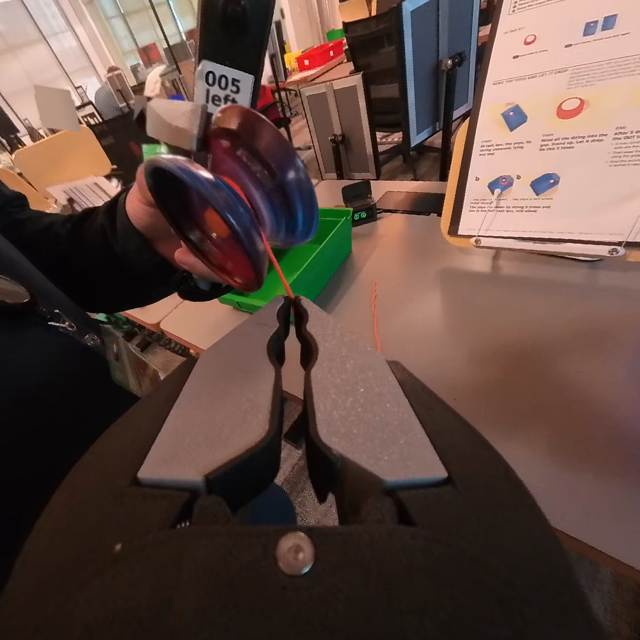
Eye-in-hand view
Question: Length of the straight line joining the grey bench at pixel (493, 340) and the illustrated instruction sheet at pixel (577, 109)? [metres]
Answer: 0.379 metres

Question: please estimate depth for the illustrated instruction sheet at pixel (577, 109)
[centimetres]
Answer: It's 55.2 centimetres away.

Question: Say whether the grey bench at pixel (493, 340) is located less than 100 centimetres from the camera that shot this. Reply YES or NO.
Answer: YES

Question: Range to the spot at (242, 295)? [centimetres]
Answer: The spot at (242, 295) sits about 75.5 centimetres away.

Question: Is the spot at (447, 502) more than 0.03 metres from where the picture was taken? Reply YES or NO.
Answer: YES

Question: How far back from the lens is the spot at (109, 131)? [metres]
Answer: 2.416 metres from the camera.

